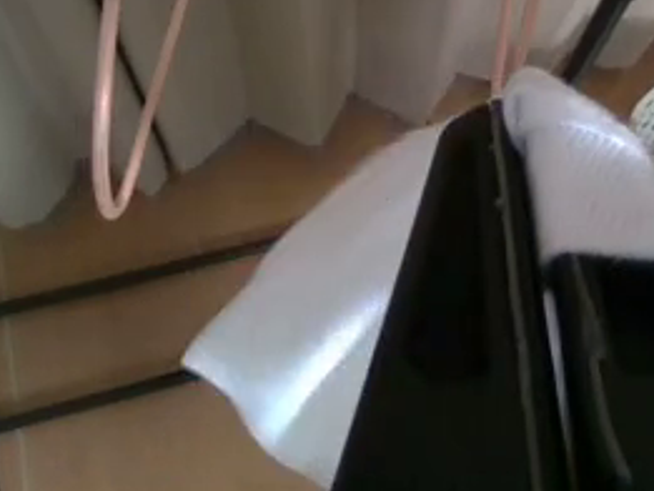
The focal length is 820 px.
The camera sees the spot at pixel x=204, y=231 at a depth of 1.3 meters.
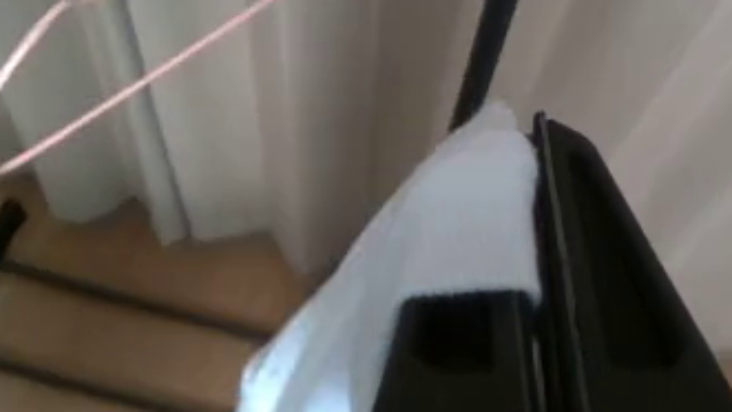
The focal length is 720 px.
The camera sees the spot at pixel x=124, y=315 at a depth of 1.4 meters.
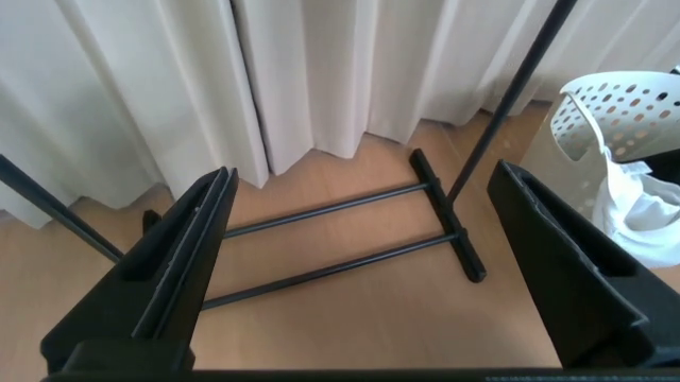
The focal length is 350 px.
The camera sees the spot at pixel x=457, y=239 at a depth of 0.9 meters.
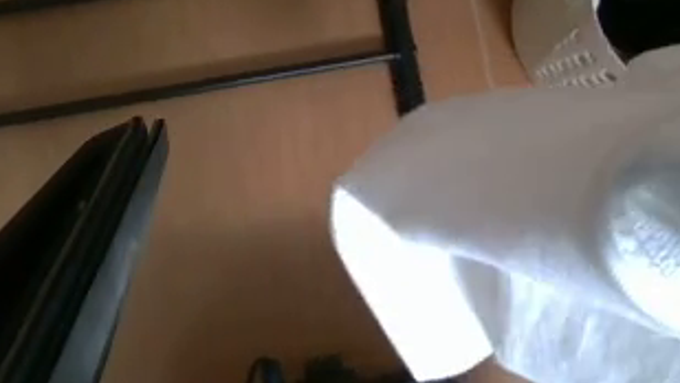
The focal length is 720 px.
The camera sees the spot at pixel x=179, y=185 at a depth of 1.1 meters.
